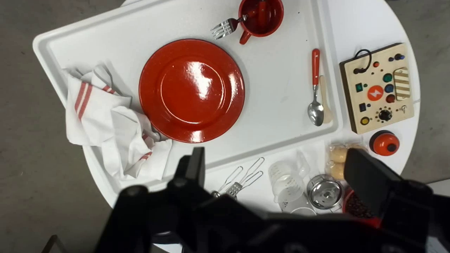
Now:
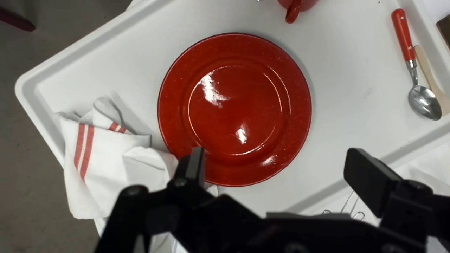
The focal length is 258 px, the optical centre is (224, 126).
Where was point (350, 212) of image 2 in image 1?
[255, 170]
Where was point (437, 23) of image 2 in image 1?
[339, 63]
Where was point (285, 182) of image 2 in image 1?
[218, 145]
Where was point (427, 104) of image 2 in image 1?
[315, 116]
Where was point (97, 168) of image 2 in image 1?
[91, 113]
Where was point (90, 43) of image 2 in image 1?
[95, 22]
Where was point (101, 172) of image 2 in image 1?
[93, 116]
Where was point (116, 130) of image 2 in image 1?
[108, 91]
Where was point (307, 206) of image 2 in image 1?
[228, 161]
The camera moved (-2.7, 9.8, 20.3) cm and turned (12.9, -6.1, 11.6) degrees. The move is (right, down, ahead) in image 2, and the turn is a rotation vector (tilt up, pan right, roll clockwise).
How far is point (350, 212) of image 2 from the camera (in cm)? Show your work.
Match in image 1: (255, 170)
Lens distortion: small
Without the rotation = (255, 170) rotated by (-12.9, 6.1, -11.6) degrees = (301, 224)
Disparity in x = 301 - 350 = -49 px
Pixels from centre = 301 - 224 = 77 px
Depth = (focal length * move right - pixels from centre * move ahead) / disparity = (258 * (-2.7) - 77 * 20.3) / (-49) = (-696.6 - 1563.1) / (-49) = -2259.7 / (-49) = 46.1 cm
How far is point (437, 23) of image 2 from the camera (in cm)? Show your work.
Match in image 1: (339, 63)
Lens distortion: small
Without the rotation = (339, 63) rotated by (-12.9, 6.1, -11.6) degrees = (358, 96)
Disparity in x = 358 - 437 = -79 px
Pixels from centre = 358 - 224 = 134 px
Depth = (focal length * move right - pixels from centre * move ahead) / disparity = (258 * (-2.7) - 134 * 20.3) / (-79) = (-696.6 - 2720.2) / (-79) = -3416.8 / (-79) = 43.3 cm
